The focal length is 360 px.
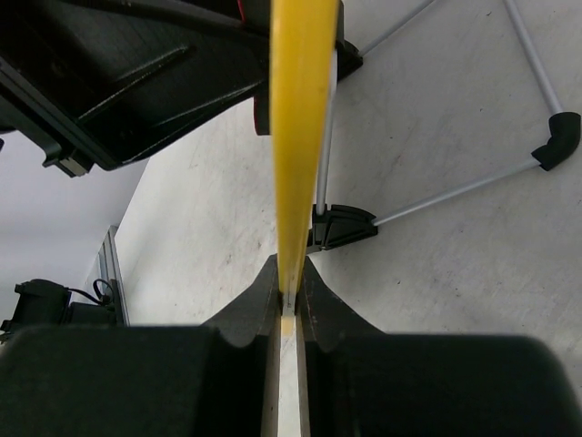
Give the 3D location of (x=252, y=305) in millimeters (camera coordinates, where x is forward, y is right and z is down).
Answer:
(90, -10, 21)

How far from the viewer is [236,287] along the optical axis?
32.8 cm

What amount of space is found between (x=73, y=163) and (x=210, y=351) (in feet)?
0.413

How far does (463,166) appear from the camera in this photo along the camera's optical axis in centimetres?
19.0

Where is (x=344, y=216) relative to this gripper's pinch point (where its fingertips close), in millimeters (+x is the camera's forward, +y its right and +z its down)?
(78, 35, -22)

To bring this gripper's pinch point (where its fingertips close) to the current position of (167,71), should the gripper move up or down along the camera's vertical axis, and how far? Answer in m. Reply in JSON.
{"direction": "up", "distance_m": 0.069}

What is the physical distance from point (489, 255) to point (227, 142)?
0.346 m

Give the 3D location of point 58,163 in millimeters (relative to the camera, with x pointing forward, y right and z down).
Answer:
(129, -86, -22)

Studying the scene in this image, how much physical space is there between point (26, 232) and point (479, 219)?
0.842m

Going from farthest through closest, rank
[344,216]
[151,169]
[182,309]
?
[151,169] → [182,309] → [344,216]

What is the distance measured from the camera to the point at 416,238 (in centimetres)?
19.9

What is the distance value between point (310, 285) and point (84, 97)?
0.099 metres

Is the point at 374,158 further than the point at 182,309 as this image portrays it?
No

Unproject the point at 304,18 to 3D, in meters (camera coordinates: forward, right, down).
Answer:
(0.049, 0.002, -0.029)

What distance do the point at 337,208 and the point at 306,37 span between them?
18.4cm

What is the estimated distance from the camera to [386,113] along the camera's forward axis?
0.245 m

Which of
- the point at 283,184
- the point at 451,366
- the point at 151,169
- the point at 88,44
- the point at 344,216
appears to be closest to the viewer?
the point at 451,366

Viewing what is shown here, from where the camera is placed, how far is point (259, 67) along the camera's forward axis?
12.3cm

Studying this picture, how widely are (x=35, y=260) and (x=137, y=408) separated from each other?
90.5 centimetres

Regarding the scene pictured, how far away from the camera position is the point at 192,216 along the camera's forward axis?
0.457 m

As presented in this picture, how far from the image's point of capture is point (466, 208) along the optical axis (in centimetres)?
18.2

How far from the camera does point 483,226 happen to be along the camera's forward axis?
0.566 ft

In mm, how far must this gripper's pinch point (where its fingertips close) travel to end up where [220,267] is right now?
226

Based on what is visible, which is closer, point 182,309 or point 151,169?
point 182,309

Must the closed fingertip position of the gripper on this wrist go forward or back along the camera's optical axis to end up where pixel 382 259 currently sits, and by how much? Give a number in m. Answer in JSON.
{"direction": "forward", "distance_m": 0.064}

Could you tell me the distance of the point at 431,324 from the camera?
0.178 meters

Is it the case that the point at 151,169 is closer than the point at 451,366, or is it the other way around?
the point at 451,366
